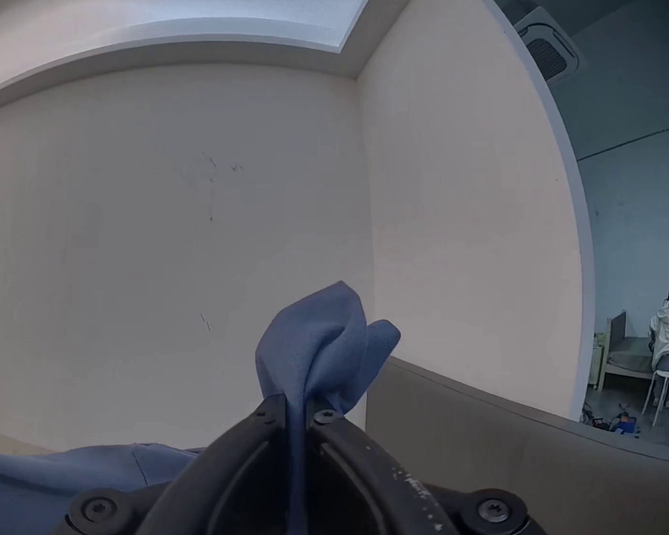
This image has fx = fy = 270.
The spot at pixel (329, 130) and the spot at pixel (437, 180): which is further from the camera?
spot at pixel (329, 130)
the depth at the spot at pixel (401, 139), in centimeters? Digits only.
92.8
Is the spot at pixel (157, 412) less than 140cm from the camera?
Yes.
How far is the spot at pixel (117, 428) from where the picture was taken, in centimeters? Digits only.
71.3
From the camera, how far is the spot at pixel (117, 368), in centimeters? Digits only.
75.2
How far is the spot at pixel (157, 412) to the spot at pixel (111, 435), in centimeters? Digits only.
26.5
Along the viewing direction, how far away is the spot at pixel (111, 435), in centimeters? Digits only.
69.8
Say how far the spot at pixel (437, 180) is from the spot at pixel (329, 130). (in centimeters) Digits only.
62.5
